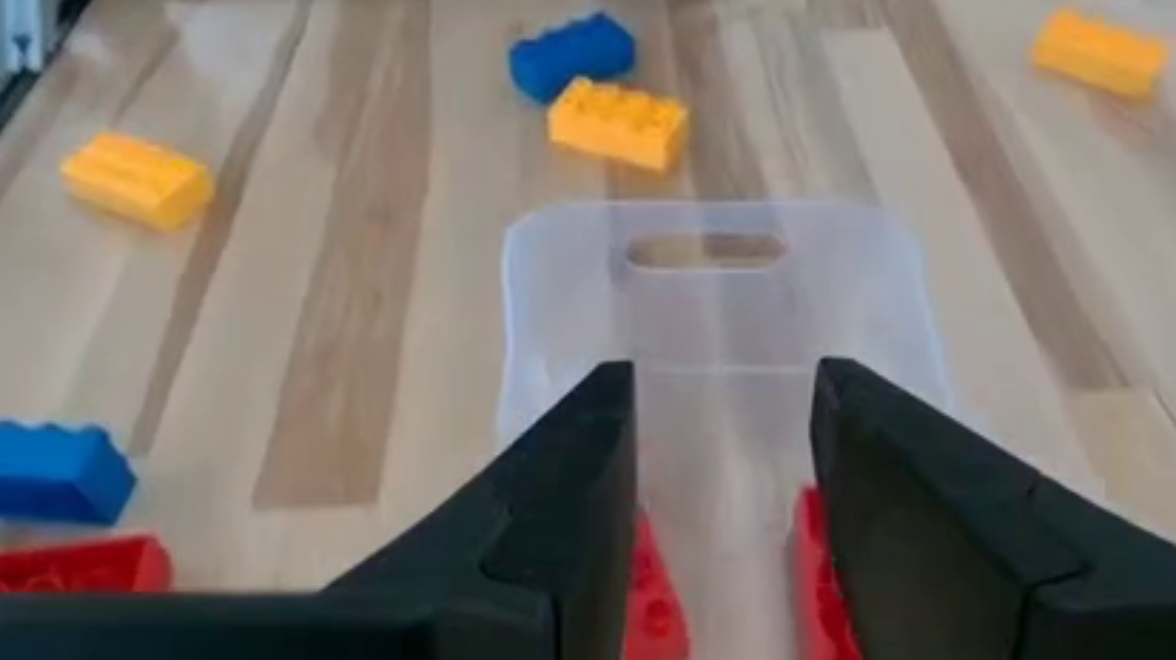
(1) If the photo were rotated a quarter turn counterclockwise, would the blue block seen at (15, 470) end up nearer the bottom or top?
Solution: Bottom
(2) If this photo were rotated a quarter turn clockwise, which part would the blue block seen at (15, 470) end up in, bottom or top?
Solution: Top
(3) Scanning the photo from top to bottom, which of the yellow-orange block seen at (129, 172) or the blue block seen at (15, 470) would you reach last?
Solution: The blue block
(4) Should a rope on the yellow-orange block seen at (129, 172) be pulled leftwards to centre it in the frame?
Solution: No
